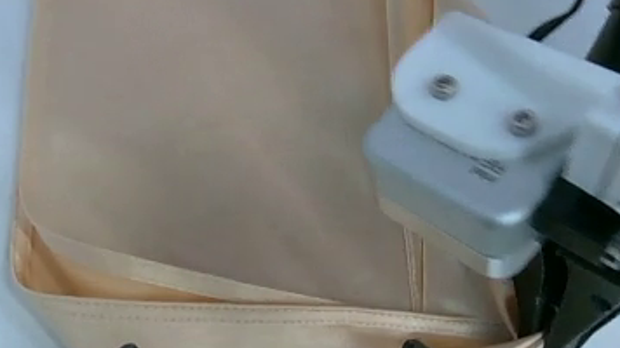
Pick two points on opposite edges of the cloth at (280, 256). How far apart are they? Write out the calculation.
Real size ≈ 19.2 cm
Edges: (13, 230), (481, 276)
Size in pixels = √((481 − 13)² + (276 − 230)²) = 470 px
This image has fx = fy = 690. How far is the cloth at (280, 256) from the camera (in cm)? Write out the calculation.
Distance from the camera = focal length × real size / size in pixels = 690 × 19.2 / 470 = 28.2 cm
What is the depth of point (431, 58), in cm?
15.4
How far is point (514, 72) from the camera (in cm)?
14.5
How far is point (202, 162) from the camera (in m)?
0.280
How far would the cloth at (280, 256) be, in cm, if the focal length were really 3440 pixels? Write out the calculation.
Distance from the camera = focal length × real size / size in pixels = 3440 × 19.2 / 470 = 140.5 cm
